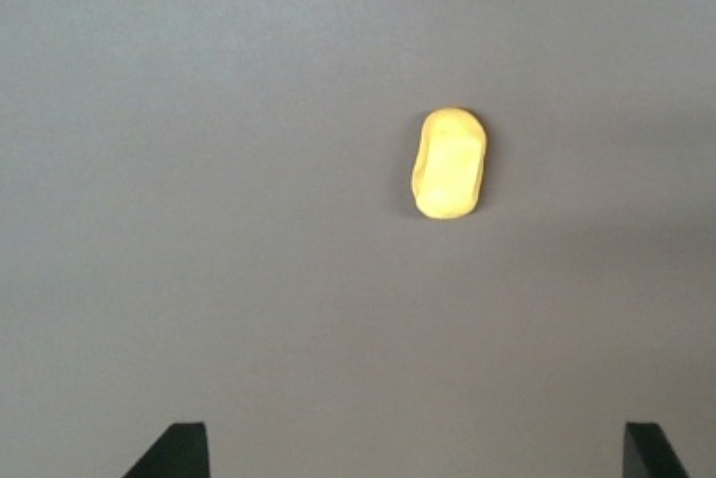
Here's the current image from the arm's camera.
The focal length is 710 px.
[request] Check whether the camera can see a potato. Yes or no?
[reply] yes
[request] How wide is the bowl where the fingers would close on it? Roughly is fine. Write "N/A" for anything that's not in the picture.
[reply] N/A
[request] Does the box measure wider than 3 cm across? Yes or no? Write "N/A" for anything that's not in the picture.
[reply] N/A
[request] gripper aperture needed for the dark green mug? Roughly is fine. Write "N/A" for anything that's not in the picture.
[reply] N/A
